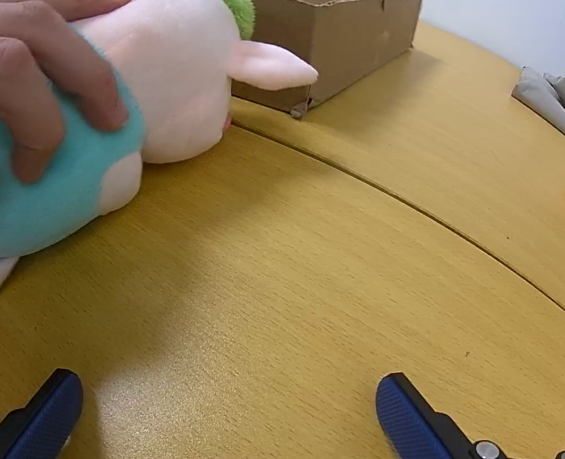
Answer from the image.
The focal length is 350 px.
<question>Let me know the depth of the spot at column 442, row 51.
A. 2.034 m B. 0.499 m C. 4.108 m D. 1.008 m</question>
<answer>B.</answer>
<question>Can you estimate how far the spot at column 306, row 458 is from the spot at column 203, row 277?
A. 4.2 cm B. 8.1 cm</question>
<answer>B.</answer>
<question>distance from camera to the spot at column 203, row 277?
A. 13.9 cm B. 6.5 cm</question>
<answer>A.</answer>
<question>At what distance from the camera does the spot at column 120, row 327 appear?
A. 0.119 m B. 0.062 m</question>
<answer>A.</answer>
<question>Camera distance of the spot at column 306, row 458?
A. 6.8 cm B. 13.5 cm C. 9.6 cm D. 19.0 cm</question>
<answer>C.</answer>
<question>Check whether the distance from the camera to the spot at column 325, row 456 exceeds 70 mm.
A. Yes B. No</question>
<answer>A.</answer>
